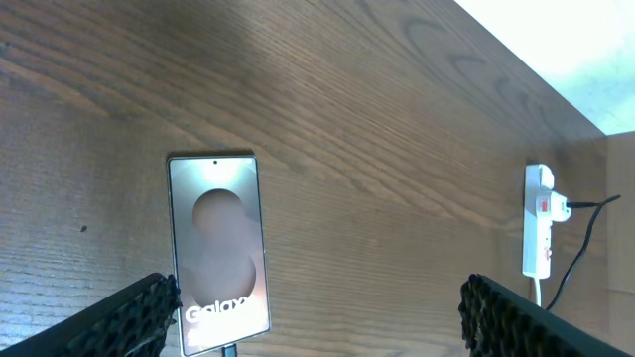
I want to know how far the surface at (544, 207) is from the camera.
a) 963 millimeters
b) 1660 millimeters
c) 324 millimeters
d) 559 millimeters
d)
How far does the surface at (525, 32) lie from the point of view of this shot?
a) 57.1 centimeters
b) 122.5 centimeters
a)
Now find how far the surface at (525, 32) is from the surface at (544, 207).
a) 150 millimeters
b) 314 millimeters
b)
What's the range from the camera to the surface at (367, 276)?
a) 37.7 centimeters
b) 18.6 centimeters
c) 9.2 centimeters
a)
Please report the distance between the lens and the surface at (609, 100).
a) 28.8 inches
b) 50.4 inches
a)
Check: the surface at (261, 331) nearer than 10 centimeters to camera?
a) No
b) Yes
a)
